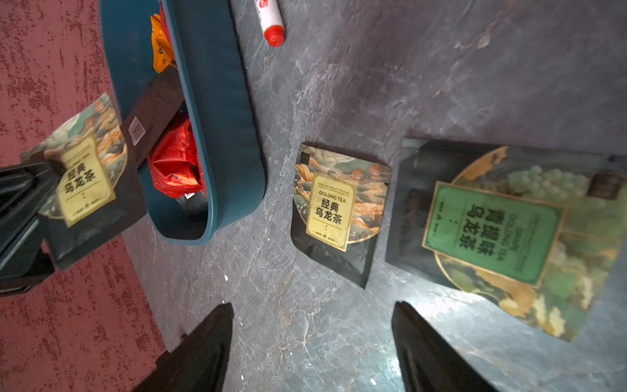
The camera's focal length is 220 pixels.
**If a portrait-mode effect kept the foreground crisp and blurred the background, which of the yellow-label sachet located at 338,209 or the green-label sachet located at 502,231 would end up sharper?**
The green-label sachet.

**To stack the yellow-label sachet located at 338,209 on top of the green-label sachet located at 502,231, which way across the picture must the yellow-label sachet located at 338,209 be moved, right or left?**
Right.

**If the yellow-label sachet located at 338,209 started tipping sideways toward the green-label sachet located at 502,231, which side of the yellow-label sachet located at 338,209, left or right as the camera sees it, would need a brace?**
Right.

